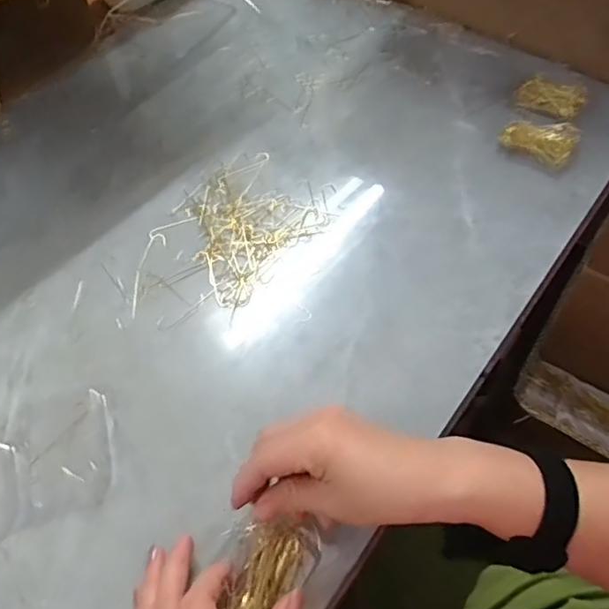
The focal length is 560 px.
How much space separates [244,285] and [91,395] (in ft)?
0.505

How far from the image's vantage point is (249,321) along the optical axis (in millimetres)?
485

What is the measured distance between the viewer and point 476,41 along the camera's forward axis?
718mm

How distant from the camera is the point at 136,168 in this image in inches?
22.88

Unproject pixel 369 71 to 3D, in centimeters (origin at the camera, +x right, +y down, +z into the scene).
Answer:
(8.1, -29.0, 68.5)

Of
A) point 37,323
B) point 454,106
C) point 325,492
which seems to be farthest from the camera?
point 454,106

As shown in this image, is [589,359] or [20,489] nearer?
[20,489]

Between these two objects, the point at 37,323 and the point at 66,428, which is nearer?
the point at 66,428

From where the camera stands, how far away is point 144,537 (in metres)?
0.401

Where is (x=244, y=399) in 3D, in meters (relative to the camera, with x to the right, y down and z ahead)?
(-0.046, 0.074, 0.446)

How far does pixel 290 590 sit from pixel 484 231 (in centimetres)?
36.4

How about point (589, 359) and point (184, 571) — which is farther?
point (589, 359)

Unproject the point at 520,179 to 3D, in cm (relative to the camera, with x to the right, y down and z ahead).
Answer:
(22.5, -13.0, 57.8)

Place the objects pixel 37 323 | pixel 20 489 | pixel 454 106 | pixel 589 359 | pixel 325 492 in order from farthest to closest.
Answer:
pixel 589 359 → pixel 454 106 → pixel 37 323 → pixel 20 489 → pixel 325 492

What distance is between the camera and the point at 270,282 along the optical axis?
0.508m

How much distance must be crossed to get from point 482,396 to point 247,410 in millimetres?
241

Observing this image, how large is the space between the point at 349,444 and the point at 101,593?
19.9 cm

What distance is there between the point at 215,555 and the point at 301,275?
0.235m

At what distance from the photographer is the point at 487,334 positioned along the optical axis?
48.2 cm

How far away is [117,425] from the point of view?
0.441 m

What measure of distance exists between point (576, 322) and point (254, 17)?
26.38 inches

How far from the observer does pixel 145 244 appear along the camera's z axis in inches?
20.96

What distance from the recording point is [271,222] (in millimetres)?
543
